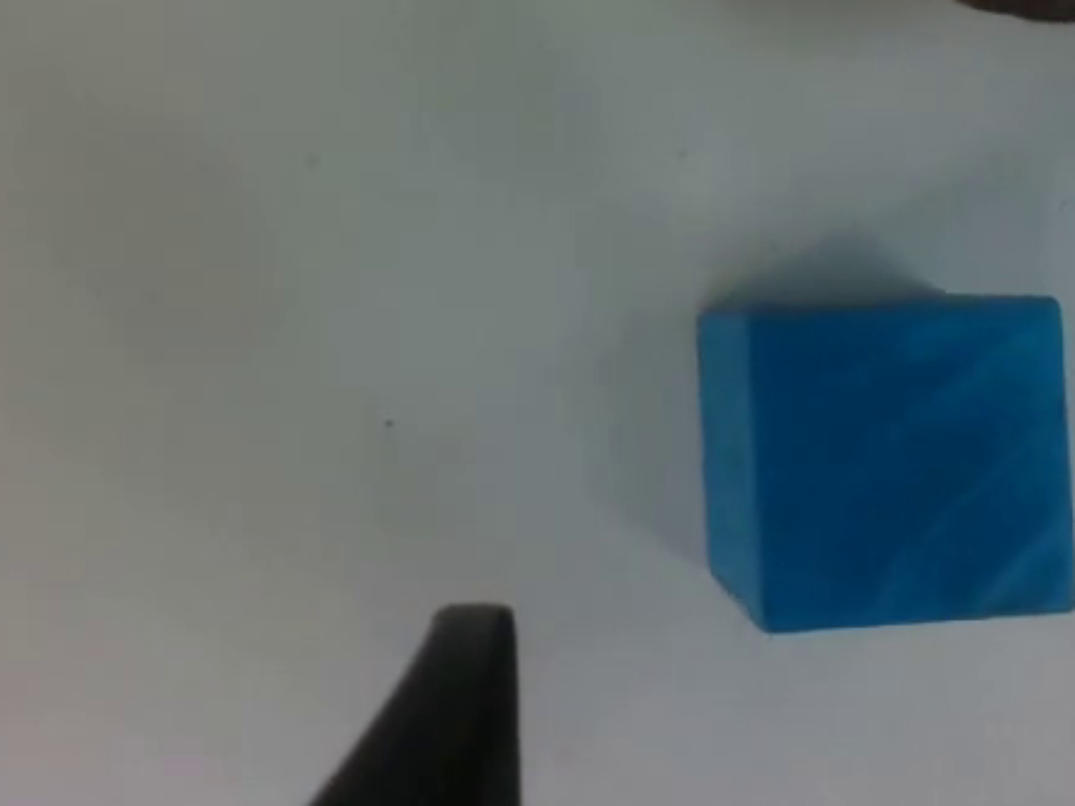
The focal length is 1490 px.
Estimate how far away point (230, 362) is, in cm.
27.0
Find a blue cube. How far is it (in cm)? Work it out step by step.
Position in the image: (888, 440)
Edge pixels: (877, 306), (896, 623)
Size in pixels = √((896 - 877)² + (623 - 306)²) = 318 px
True size ≈ 4.8 cm
Depth = focal length · true size / size in pixels = 1490 · 4.8 / 318 = 22.5 cm
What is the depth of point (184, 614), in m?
0.27
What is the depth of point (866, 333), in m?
0.23
